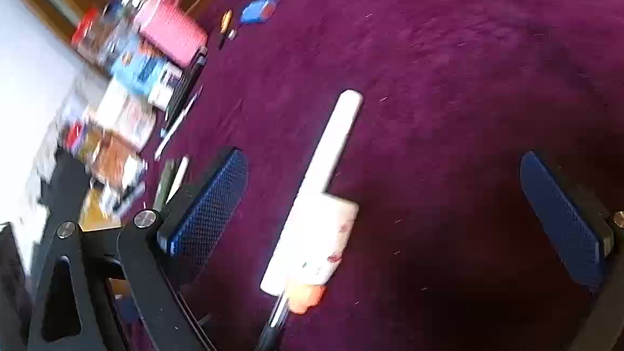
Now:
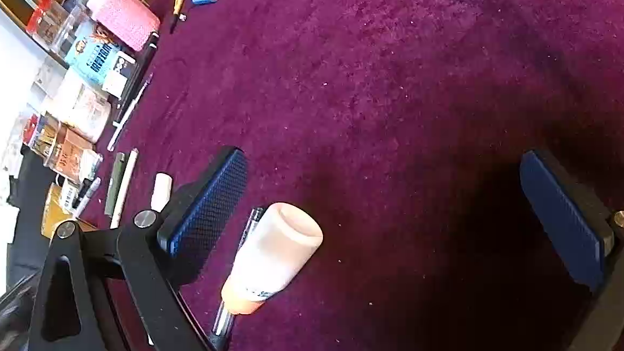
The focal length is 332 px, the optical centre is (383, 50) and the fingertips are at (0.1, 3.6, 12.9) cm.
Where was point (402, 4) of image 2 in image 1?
[452, 28]
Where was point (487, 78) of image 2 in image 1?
[529, 93]
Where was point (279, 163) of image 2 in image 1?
[340, 169]
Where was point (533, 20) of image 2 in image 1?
[567, 42]
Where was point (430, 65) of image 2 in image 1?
[480, 82]
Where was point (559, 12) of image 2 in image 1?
[589, 35]
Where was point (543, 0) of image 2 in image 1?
[575, 24]
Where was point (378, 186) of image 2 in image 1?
[432, 188]
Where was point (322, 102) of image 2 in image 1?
[380, 115]
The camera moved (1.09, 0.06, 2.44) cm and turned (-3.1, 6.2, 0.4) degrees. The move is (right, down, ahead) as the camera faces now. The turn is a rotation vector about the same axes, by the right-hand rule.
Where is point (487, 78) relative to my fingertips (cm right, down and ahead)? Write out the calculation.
Match in image 1: (529, 93)
Lens distortion: small
With the camera's turn undone = (529, 93) rotated by (3.1, -6.2, -0.4) degrees = (487, 73)
Shift in y = 73 − 78 = -5 px, too small to triangulate
Depth ≈ 14.3 cm
Right of the camera = (x − centre x) × depth / focal length = (487 − 383) × 14.3 / 332 = 4.5 cm
Down from the camera = (y − centre y) × depth / focal length = (78 − 50) × 14.3 / 332 = 1.2 cm
From the fingertips = (right, down, depth) − fingertips = (4.5, 1.2, 14.3) − (0.1, 3.6, 12.9) = (4.4, -2.4, 1.4) cm
Between the fingers? no
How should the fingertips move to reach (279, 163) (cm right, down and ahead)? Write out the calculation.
Match in image 1: (340, 169)
Lens distortion: too large to triangulate
Depth ≈ 17.6 cm
Right of the camera ≈ -6.0 cm
Down from the camera ≈ 6.4 cm
From the fingertips = (right, down, depth) − fingertips = (-6.0, 6.4, 17.6) − (0.1, 3.6, 12.9) = (-6.1, 2.8, 4.7) cm
Between the fingers? no
